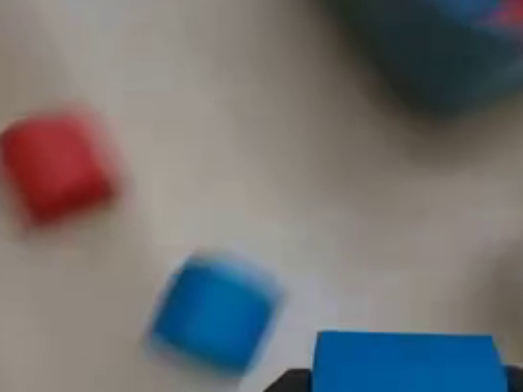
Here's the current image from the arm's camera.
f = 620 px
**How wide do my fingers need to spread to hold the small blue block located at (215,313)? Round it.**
4cm.

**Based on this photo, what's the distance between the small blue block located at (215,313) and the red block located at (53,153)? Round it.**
8cm.

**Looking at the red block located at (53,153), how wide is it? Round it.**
3cm.

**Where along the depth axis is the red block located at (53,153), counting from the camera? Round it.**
21cm.

